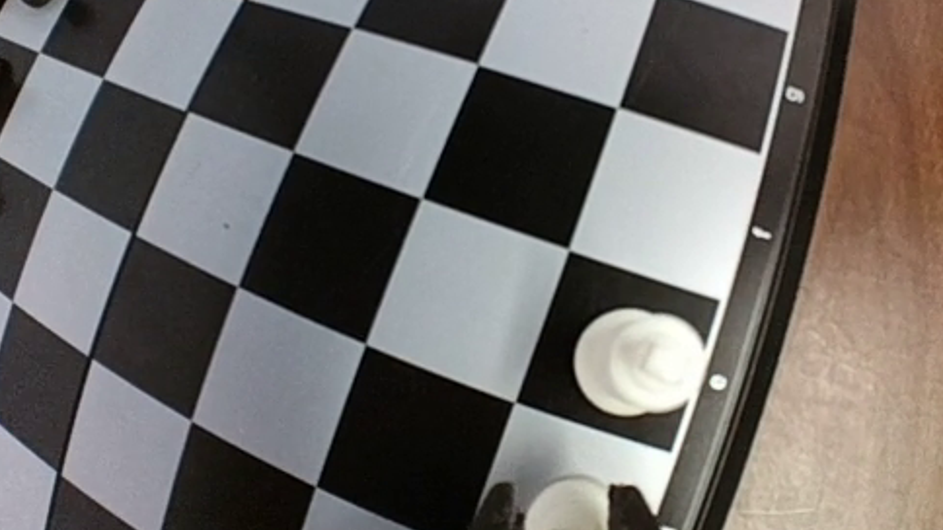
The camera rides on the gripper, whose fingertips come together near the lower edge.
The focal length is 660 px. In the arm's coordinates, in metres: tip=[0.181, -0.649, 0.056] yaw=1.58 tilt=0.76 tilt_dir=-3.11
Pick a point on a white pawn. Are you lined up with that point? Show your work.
White pawn: pixel (636, 357)
Going straight down, the gripper lands at: (568, 512)
Error right in the image ≈ 0.012 m
Error up in the image ≈ 0.026 m
Image right, in the arm's axes = (cos(yaw), sin(yaw)) = (cos(1.58), sin(1.58)) = (-0.009, 1.000)
Image up, in the arm's axes = (-sin(yaw), cos(yaw)) = (-1.000, -0.009)
Move = error right × image right + error up × image up = 0.012 × (-0.009, 1.000) + 0.026 × (-1.000, -0.009) = (-0.026, 0.012) m
Target = tip + move = (0.181, -0.649) + (-0.026, 0.012) = (0.155, -0.637) m
Distance to move = √((-0.026)² + 0.012²) = 0.029 m
Lined up (within 0.02 m)? 0.029 ≥ 0.02, so no
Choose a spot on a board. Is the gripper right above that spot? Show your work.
Board: pixel (390, 90)
Going straight down, the gripper lands at: (568, 512)
Error right in the image ≈ -0.039 m
Error up in the image ≈ 0.081 m
Image right, in the arm's axes = (cos(yaw), sin(yaw)) = (cos(1.58), sin(1.58)) = (-0.009, 1.000)
Image up, in the arm's axes = (-sin(yaw), cos(yaw)) = (-1.000, -0.009)
Move = error right × image right + error up × image up = -0.039 × (-0.009, 1.000) + 0.081 × (-1.000, -0.009) = (-0.081, -0.040) m
Target = tip + move = (0.181, -0.649) + (-0.081, -0.040) = (0.100, -0.689) m
Distance to move = √((-0.081)² + (-0.040)²) = 0.090 m
Lined up (within 0.02 m)? 0.090 ≥ 0.02, so no
